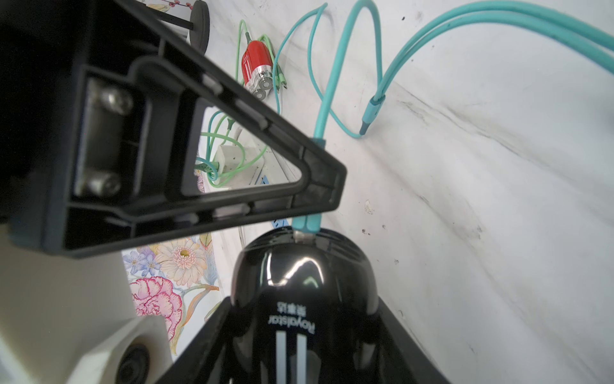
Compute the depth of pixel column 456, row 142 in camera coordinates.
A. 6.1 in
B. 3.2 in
A.

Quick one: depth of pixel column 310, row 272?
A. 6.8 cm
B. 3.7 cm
A.

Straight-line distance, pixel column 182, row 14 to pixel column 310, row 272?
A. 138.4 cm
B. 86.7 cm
B.

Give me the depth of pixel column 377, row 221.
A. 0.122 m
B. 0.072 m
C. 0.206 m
C.

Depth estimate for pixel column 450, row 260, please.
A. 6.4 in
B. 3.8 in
A.

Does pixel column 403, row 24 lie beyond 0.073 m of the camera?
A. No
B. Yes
B.

